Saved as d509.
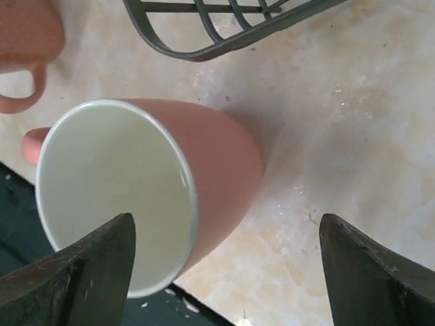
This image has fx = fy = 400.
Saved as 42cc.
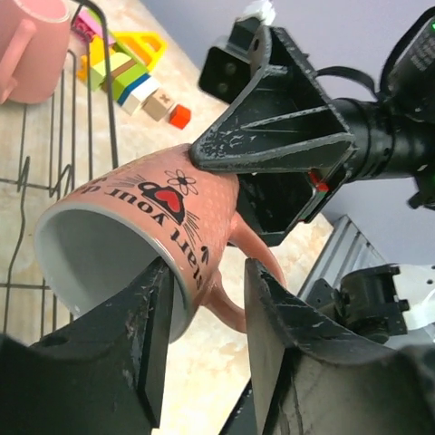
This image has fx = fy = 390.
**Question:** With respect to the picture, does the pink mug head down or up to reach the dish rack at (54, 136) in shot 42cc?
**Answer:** down

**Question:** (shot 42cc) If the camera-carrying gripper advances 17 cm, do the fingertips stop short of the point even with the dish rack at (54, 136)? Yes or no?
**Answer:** yes

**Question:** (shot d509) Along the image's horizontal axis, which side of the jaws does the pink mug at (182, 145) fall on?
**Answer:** left

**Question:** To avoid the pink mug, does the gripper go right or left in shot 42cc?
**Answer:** right

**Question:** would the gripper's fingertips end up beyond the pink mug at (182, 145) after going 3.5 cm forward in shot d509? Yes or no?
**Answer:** yes

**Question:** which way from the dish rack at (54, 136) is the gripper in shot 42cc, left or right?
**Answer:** right

